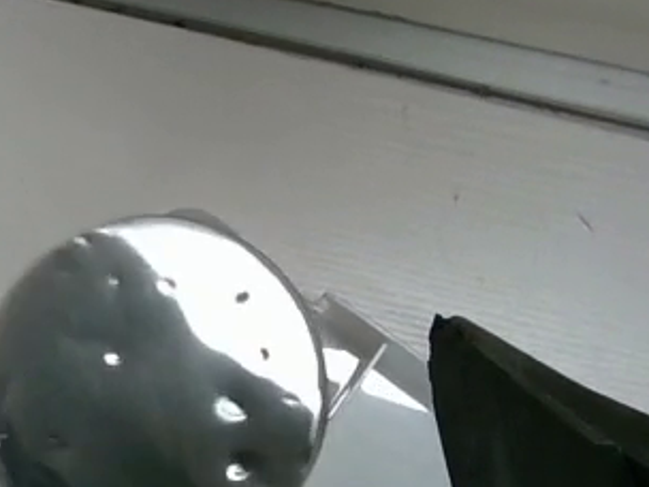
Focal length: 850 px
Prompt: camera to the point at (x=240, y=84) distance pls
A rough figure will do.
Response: 0.31 m from the camera.

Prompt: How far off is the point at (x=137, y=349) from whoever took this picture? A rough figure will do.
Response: Approximately 0.14 m.

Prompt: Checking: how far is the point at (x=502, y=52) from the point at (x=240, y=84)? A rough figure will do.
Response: They're about 0.10 m apart.

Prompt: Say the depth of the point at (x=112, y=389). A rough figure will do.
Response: It's roughly 0.13 m from the lens.

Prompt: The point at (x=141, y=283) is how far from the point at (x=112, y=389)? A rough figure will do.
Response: About 0.02 m.

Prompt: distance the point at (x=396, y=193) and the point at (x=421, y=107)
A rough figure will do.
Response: approx 0.03 m

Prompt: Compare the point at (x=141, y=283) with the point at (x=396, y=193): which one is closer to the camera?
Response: The point at (x=141, y=283), by the look of it.

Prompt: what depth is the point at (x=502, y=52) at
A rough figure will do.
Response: About 0.33 m from the camera.

